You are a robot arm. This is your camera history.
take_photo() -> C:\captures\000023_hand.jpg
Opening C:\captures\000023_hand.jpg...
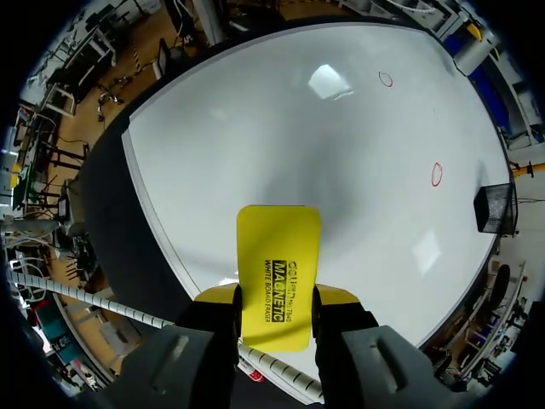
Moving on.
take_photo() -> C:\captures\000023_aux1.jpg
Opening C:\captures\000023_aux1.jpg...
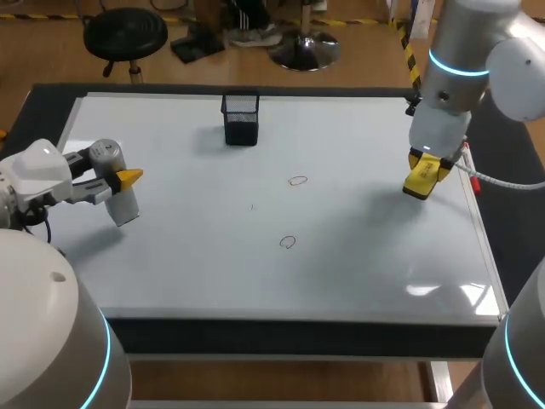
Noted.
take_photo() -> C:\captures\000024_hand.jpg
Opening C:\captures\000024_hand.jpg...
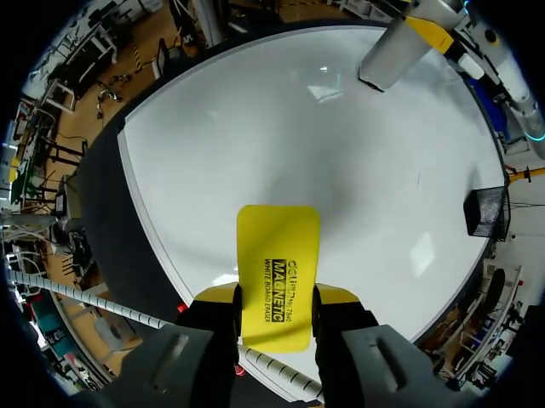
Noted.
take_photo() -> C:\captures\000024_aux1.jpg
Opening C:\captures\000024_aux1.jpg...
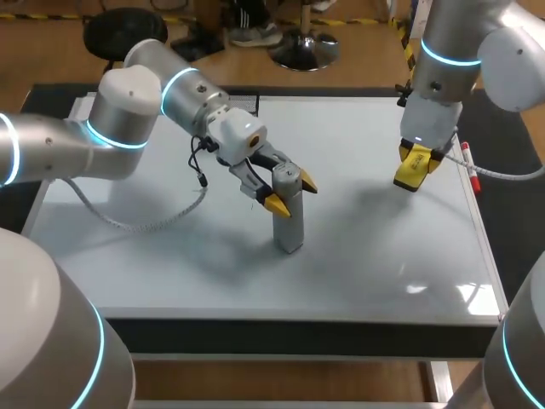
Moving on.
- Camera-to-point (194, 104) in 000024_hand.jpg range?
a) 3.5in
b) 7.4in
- b) 7.4in
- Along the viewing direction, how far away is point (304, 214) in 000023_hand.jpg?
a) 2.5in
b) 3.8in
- b) 3.8in
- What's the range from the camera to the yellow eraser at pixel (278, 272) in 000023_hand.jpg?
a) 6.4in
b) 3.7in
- b) 3.7in
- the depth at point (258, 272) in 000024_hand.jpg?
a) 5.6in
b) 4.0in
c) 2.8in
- b) 4.0in
